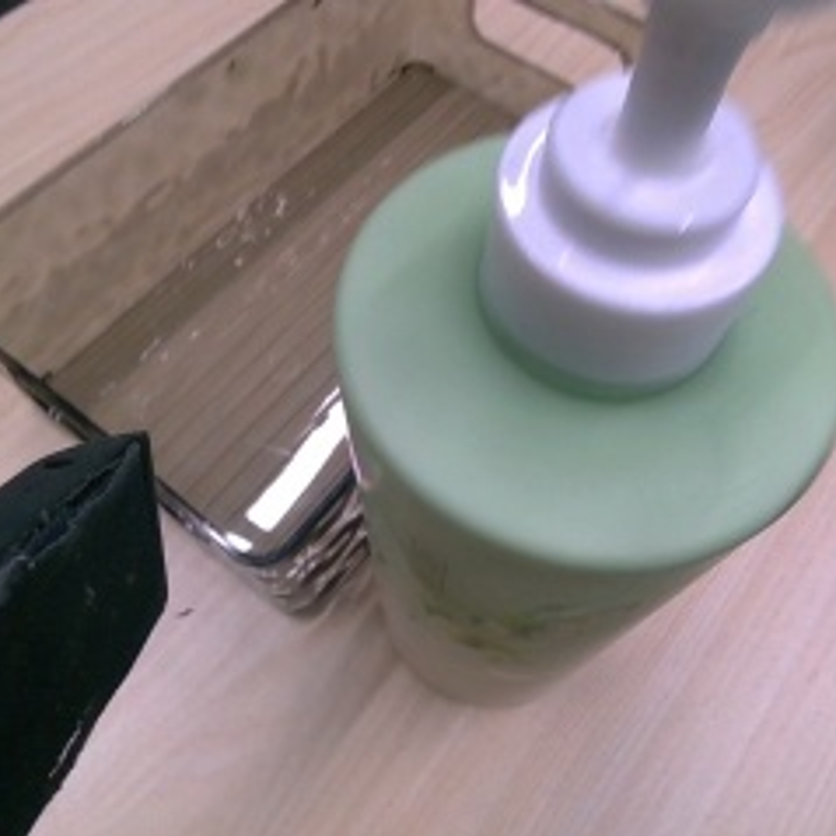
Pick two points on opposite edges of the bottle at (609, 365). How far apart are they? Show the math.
True span ≈ 7.5 cm
Edge pixels: (458, 152), (735, 543)
Span in the image = √((735 − 458)² + (543 − 152)²) = 479 px
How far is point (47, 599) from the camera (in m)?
0.069
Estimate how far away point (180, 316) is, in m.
0.325
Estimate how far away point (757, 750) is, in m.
0.259
